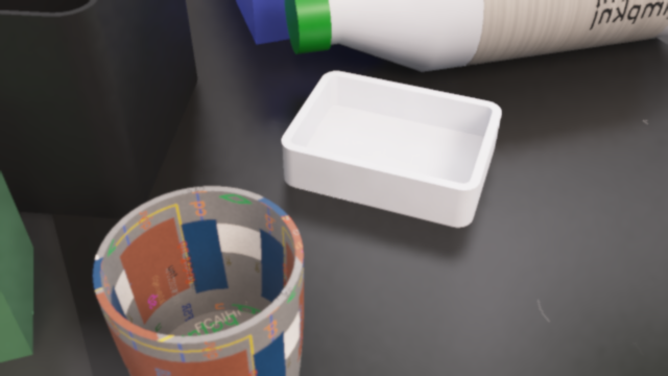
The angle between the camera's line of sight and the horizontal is 43°.
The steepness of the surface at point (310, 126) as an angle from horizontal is 89°.
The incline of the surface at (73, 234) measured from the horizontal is 0°.
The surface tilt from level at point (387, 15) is 74°.
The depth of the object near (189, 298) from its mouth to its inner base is 5 cm.
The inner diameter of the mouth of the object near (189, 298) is 4 cm.
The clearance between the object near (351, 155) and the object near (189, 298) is 6 cm.
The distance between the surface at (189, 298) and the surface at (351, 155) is 9 cm.
